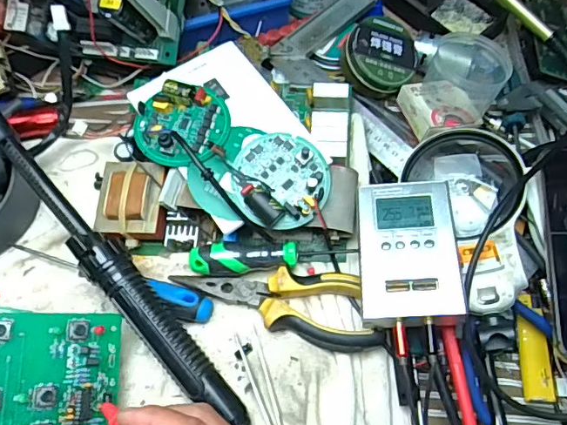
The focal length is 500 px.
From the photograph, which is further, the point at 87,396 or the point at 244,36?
the point at 244,36

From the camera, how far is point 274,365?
13.86 inches

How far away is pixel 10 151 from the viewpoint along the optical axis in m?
0.382

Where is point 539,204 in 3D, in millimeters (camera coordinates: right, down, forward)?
(192, -6, 363)

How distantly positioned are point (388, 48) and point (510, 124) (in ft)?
0.413

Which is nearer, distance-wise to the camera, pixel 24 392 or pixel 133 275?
pixel 24 392

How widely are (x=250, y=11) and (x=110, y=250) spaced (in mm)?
240

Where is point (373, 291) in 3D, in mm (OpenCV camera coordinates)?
(60, 53, 332)

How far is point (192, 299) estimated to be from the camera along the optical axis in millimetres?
372

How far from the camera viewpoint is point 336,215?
0.370 meters

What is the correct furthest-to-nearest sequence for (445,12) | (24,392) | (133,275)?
(445,12) > (133,275) > (24,392)

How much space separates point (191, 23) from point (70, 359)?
11.31 inches

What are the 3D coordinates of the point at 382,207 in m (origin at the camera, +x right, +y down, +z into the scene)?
(0.072, -0.004, 0.362)

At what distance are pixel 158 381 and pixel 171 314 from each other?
0.050 metres

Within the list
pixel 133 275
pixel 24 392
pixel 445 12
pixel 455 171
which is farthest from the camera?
pixel 445 12

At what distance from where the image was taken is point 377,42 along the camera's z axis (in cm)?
43.5

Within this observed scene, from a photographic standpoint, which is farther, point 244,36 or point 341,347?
point 244,36

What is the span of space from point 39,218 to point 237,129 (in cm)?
17.8

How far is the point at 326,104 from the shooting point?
418 millimetres

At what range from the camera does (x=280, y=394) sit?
0.347 meters

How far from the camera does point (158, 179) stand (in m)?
0.392

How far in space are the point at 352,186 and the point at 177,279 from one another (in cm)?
14.9

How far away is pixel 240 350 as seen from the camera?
36.1cm
